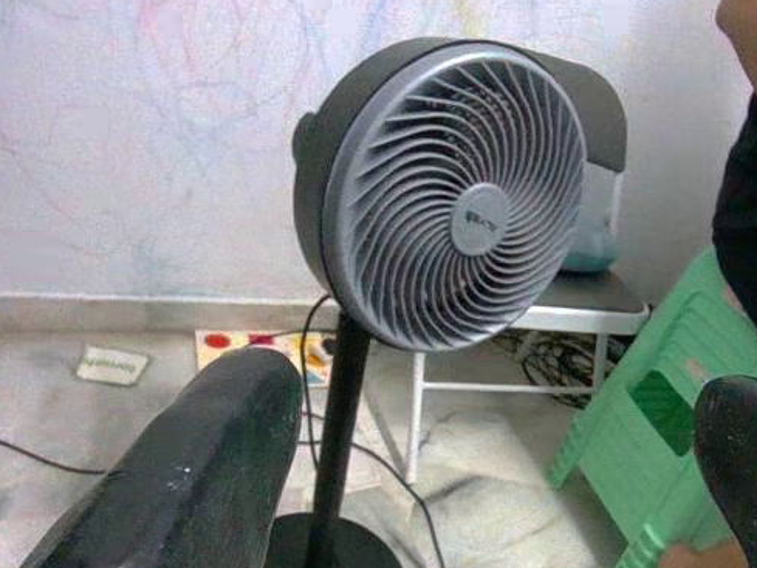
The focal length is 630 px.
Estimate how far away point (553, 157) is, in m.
0.541
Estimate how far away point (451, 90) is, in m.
0.455
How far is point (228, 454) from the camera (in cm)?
6.9
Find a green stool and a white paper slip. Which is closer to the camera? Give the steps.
Green stool: at (629, 441), depth ~ 106.7 cm
White paper slip: at (102, 364), depth ~ 119.6 cm
Comparison: 106.7 < 119.6
Closer to the camera: green stool
